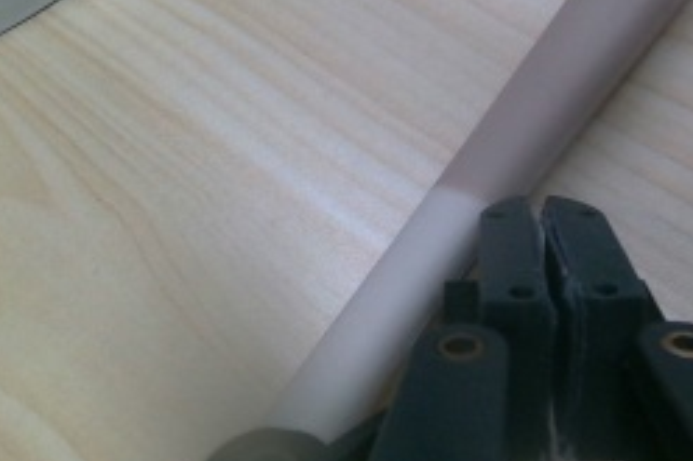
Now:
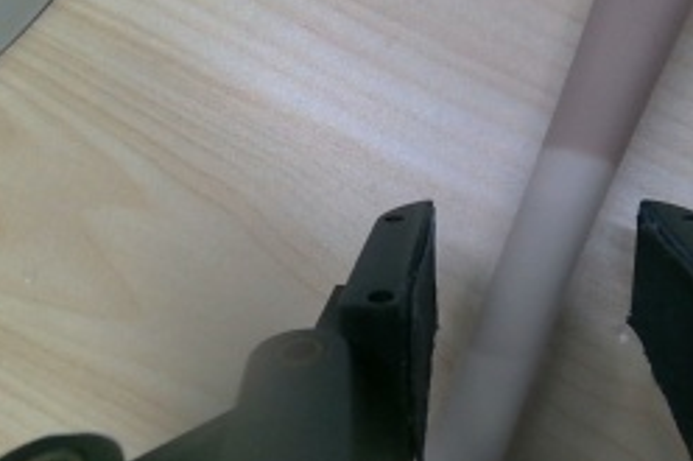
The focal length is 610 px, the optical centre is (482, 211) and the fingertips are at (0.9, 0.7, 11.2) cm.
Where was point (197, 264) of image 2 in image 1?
[73, 268]
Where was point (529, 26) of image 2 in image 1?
[461, 98]
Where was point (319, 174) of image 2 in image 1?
[225, 201]
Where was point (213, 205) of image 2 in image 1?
[111, 214]
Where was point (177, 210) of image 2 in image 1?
[74, 214]
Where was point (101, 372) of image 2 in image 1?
out of view
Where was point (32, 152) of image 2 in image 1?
out of view
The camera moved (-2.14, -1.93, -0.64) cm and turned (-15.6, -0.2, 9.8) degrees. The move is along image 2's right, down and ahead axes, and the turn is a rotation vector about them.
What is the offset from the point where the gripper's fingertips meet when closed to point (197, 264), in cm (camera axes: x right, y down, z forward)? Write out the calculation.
Match in image 1: (73, 268)
Lens distortion: small
With the camera's turn undone = (73, 268) rotated by (15.6, 0.2, -9.8) degrees = (79, 170)
Shift in x = 79 - 197 = -118 px
Pixels from centre = 79 - 482 = -403 px
Depth = (focal length × move right - pixels from centre × move ahead) / shift = (610 × (-2.14) - (-403) × (-0.64)) / (-118) = (-1305.4 - 257.92) / (-118) = -1563.32 / (-118) = 13.2 cm
Right of the camera = (x - centre x) × depth / focal length = (197 - 482) × 13.2 / 610 = -6.2 cm
Down from the camera = (y - centre y) × depth / focal length = (264 - 211) × 13.2 / 610 = 1.1 cm
From the fingertips = (right, down, depth) - fingertips = (-6.2, 1.1, 13.2) - (0.9, 0.7, 11.2) = (-7.1, 0.4, 2.0) cm
Is that point where the fingertips would close? no
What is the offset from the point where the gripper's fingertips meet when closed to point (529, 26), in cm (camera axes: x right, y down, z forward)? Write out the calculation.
Match in image 1: (461, 98)
Lens distortion: small
With the camera's turn undone = (461, 98) rotated by (15.6, 0.2, -9.8) degrees = (425, -81)
Shift in y = -81 - 26 = -107 px
Pixels from centre = -81 - 211 = -292 px
Depth = (focal length × move down - pixels from centre × move ahead) / shift = (610 × (-1.93) - (-292) × (-0.64)) / (-107) = (-1177.3 - 186.88) / (-107) = -1364.18 / (-107) = 12.7 cm
Right of the camera = (x - centre x) × depth / focal length = (529 - 482) × 12.7 / 610 = 1.0 cm
Down from the camera = (y - centre y) × depth / focal length = (26 - 211) × 12.7 / 610 = -3.9 cm
From the fingertips = (right, down, depth) - fingertips = (1.0, -3.9, 12.7) - (0.9, 0.7, 11.2) = (0.1, -4.6, 1.5) cm
Is that point where the fingertips would close? no
